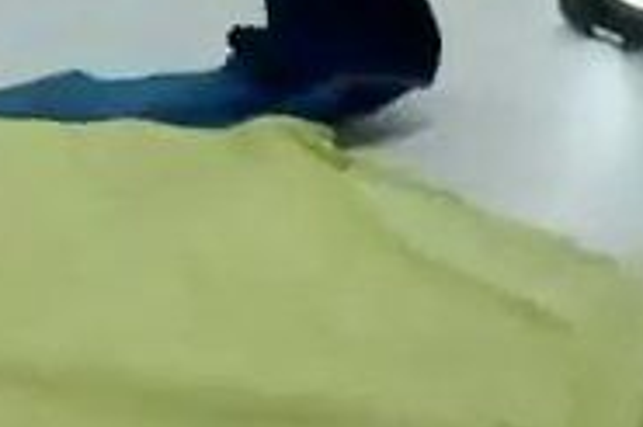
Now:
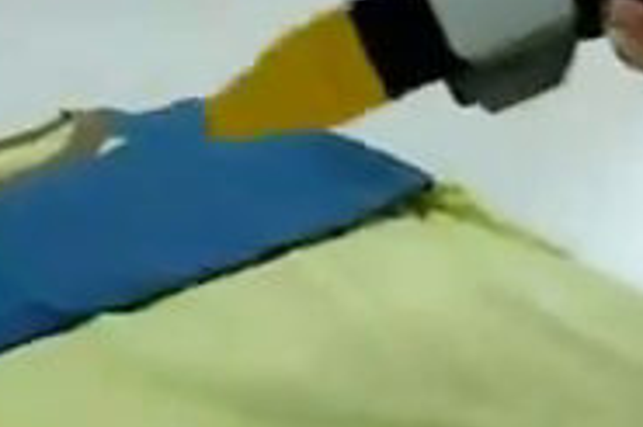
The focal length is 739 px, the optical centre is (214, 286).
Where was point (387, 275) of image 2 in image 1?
[270, 239]
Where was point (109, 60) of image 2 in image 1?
out of view
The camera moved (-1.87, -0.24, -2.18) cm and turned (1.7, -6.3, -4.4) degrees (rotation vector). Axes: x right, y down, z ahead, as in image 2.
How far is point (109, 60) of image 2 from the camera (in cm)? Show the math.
Same point in image 1: out of view, so can't triangulate
Depth ≈ 53.6 cm
